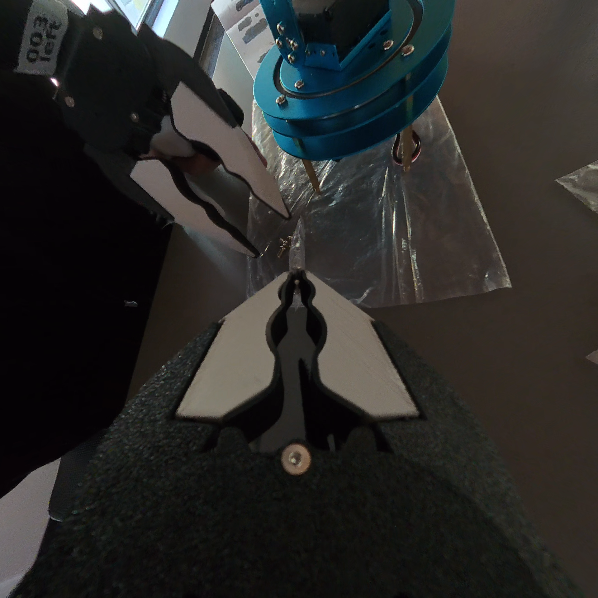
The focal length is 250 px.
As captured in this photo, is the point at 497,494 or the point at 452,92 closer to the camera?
the point at 497,494

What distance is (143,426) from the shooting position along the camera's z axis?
0.061 metres

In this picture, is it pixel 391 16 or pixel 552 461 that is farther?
pixel 391 16

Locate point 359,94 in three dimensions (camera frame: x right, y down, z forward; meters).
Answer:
(0.032, -0.107, 0.131)

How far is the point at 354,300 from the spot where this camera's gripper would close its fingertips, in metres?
0.046

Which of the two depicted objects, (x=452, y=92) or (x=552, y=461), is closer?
(x=552, y=461)

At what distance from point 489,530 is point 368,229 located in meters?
0.171

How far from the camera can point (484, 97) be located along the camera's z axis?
18.9 cm

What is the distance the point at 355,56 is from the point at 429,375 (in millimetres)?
173

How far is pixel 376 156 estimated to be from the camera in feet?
0.680

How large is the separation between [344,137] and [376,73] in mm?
32

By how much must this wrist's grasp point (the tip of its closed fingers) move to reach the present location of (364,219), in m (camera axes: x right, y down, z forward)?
(0.050, -0.046, 0.038)

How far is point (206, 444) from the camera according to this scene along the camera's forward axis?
58 millimetres

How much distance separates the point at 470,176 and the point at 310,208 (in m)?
0.116

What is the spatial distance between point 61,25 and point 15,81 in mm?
132

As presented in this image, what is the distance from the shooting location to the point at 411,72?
0.132 meters

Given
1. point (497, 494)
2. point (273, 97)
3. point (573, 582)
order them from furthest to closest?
point (273, 97) → point (573, 582) → point (497, 494)

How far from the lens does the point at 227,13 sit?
0.418m

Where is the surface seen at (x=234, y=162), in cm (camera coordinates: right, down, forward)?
(-4.3, -9.0, 16.6)

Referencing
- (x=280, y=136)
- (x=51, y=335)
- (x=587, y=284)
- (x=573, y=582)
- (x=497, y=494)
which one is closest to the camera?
(x=497, y=494)

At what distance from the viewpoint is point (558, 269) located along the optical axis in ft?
0.440

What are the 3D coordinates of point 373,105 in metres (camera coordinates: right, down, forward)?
(0.040, -0.105, 0.136)

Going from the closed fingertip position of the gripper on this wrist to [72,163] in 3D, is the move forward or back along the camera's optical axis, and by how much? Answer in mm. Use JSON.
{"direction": "forward", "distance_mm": 93}

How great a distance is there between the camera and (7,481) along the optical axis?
0.771ft

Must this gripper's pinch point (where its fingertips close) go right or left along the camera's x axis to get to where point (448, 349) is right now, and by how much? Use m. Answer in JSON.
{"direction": "right", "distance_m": 0.085}

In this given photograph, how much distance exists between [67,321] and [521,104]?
0.418 metres

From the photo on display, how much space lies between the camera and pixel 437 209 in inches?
6.76
